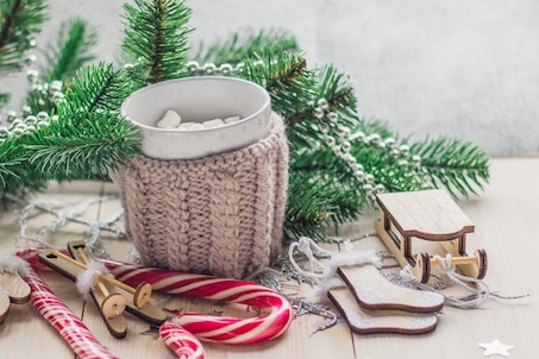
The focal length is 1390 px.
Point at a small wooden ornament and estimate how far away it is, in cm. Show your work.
Location: (108, 281)
Edges: (41, 252), (165, 320)
Span in pixels = sqrt((165 - 41)^2 + (320 - 252)^2) = 141 px
Actual span: about 7.6 cm
Distance from the camera = focal length * actual span / span in pixels = 1390 * 7.6 / 141 = 74.9 cm
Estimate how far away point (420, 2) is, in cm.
92.5
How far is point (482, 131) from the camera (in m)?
0.89
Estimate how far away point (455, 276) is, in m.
0.73
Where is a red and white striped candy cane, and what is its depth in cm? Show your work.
Location: (214, 293)
Edges: (105, 262), (286, 326)
Span in pixels = sqrt((286 - 105)^2 + (326 - 262)^2) = 192 px
Actual span: about 9.8 cm
Distance from the camera = focal length * actual span / span in pixels = 1390 * 9.8 / 192 = 70.9 cm
